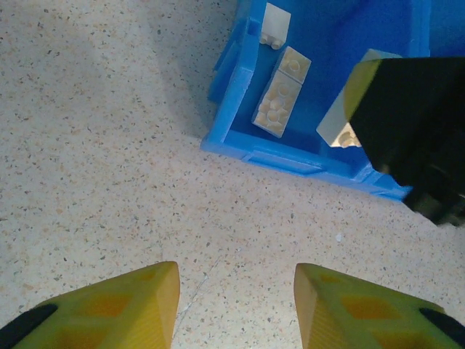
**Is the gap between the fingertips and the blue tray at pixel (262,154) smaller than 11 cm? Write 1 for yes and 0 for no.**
0

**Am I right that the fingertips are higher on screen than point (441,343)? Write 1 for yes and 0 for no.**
1

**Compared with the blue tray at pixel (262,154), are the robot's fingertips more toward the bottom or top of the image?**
bottom

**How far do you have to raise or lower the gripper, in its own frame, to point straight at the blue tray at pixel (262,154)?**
2.3 cm down

